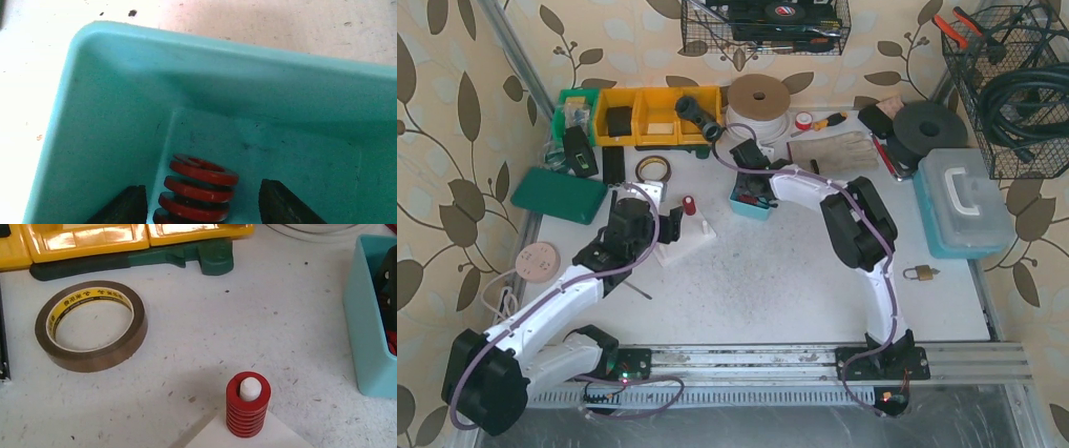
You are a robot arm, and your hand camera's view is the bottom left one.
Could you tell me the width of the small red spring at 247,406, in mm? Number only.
28
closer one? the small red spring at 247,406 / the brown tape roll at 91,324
small red spring
